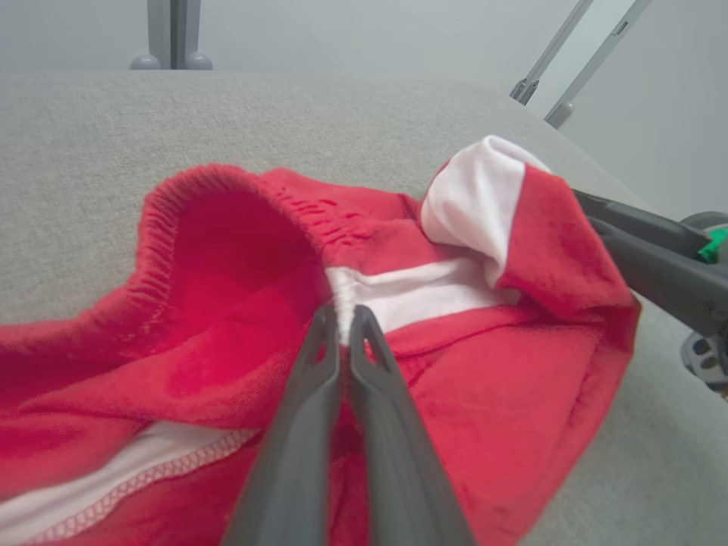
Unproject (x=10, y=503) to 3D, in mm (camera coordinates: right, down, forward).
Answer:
(-95, 62, 89)

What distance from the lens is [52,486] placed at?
9.5cm

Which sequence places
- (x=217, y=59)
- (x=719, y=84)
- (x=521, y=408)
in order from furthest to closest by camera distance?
(x=719, y=84) > (x=217, y=59) > (x=521, y=408)

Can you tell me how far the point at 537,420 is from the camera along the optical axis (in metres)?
0.13

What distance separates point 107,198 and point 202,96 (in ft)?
0.40

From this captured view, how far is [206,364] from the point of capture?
118 mm

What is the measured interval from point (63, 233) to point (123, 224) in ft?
0.07

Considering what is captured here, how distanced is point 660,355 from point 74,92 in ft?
1.37

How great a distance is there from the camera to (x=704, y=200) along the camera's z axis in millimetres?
851

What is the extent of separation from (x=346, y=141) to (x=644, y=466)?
27.1 cm

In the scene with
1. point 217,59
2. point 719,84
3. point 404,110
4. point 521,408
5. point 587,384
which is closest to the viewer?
point 521,408

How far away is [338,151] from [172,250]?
16.8 cm

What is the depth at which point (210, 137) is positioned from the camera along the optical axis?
0.22 m

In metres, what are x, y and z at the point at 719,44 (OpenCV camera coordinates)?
(0.767, -0.495, 0.796)

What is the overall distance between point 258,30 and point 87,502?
2.132ft

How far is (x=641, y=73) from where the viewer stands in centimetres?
92.2

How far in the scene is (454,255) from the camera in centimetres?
15.5

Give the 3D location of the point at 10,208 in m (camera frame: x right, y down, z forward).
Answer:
(-0.146, -0.027, 0.145)

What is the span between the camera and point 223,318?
0.13 metres

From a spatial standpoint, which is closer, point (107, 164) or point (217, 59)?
point (107, 164)

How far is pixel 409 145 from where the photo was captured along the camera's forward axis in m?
0.31

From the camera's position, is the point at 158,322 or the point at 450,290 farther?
the point at 450,290

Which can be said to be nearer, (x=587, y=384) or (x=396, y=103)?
(x=587, y=384)
